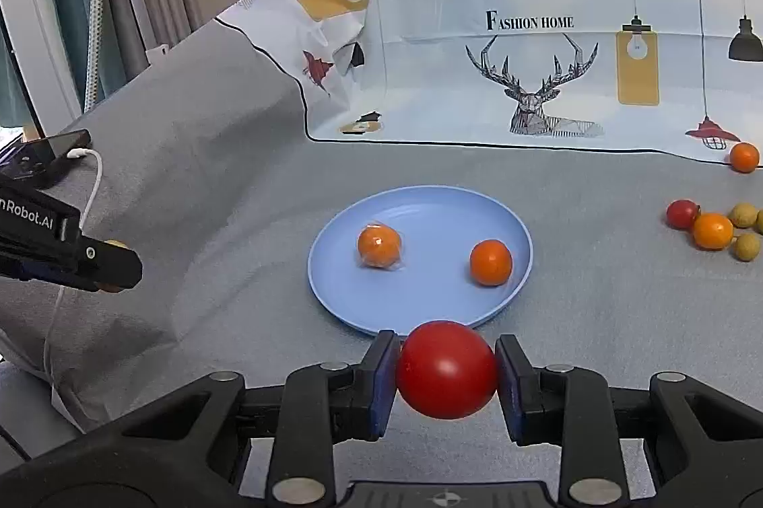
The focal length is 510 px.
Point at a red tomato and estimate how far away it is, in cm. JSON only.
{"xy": [446, 370], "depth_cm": 12.2}
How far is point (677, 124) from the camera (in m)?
0.62
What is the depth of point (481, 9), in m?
0.69
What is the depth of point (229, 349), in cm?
38.0
